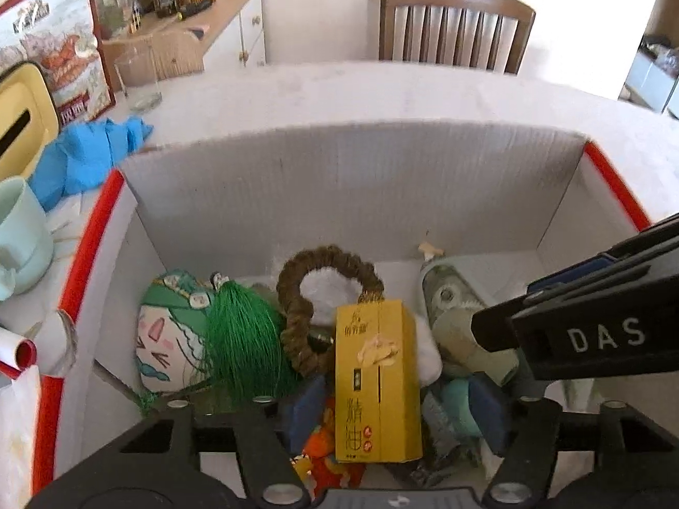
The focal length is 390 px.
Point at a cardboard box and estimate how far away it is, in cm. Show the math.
Location: (376, 380)
Opposite edges: (377, 302), (378, 462)
Apparent size = sqrt((378 - 377)**2 + (462 - 302)**2) = 160 px
Real size ~ 6.9 cm
Distance = focal length * real size / apparent size = 390 * 6.9 / 160 = 16.8 cm
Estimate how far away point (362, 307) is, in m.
0.172
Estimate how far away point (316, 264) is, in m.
0.191
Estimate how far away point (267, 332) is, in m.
0.164
